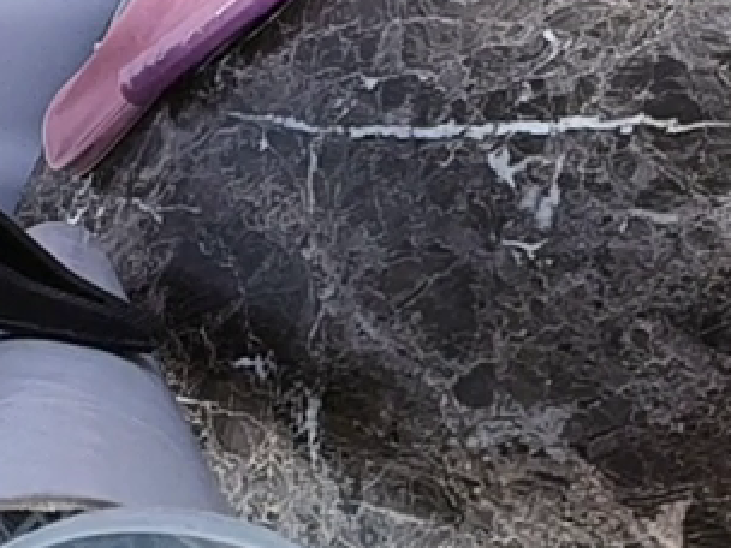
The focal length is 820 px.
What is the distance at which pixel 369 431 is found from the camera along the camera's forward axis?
0.302m

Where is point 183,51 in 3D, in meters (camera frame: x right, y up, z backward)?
(-0.107, 0.131, -0.466)

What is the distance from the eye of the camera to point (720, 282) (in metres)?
0.227

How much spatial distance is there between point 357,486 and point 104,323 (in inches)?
5.88

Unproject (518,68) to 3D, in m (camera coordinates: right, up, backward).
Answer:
(0.058, 0.080, -0.309)

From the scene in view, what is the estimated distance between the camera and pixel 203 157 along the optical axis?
44.9 cm

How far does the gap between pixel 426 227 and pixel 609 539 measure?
0.460 feet

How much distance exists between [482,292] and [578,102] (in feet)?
0.251

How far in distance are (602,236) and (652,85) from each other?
0.186 ft

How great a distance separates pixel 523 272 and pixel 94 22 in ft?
1.747

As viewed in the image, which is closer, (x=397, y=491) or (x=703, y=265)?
(x=703, y=265)

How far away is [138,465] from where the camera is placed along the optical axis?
0.116m

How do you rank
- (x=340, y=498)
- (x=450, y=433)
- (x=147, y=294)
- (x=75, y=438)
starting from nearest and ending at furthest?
(x=75, y=438), (x=450, y=433), (x=340, y=498), (x=147, y=294)

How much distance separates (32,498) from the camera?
0.311ft

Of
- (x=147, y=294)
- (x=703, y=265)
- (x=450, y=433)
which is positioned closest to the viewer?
(x=703, y=265)

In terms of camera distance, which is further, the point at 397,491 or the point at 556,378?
the point at 397,491

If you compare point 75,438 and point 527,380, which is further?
point 527,380

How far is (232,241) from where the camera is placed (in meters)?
0.402

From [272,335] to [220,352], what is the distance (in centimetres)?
3.7

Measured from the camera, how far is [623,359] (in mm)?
241

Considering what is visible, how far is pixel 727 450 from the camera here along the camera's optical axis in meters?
0.209

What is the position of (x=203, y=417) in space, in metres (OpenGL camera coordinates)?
(-0.076, -0.066, -0.374)

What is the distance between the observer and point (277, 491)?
32.5 cm
